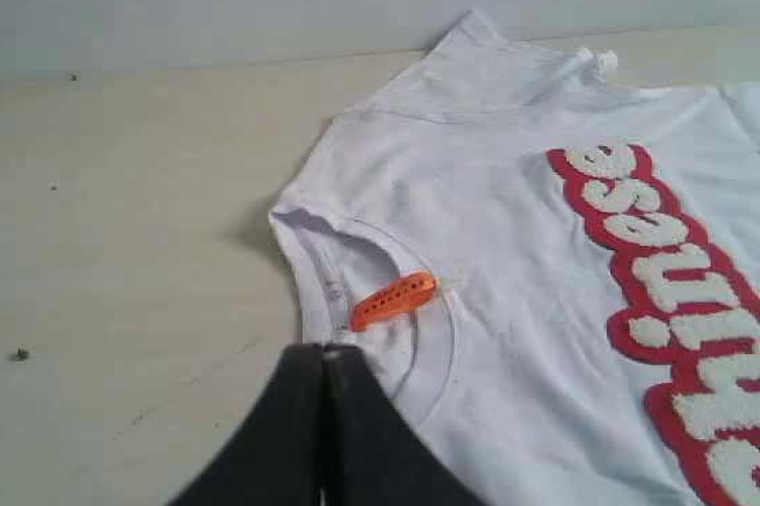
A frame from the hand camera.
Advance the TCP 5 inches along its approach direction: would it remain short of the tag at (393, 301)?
Yes.
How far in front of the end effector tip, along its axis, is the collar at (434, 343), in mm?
Around 202 millimetres.
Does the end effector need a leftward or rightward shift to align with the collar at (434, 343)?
Right.
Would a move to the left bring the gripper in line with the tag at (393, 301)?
No.
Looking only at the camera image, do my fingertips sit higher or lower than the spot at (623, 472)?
Higher.
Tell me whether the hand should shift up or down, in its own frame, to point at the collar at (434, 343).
Down.
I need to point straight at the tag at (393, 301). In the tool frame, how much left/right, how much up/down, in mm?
38 millimetres to the right; 97 millimetres down.
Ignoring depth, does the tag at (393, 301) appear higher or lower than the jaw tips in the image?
Higher.
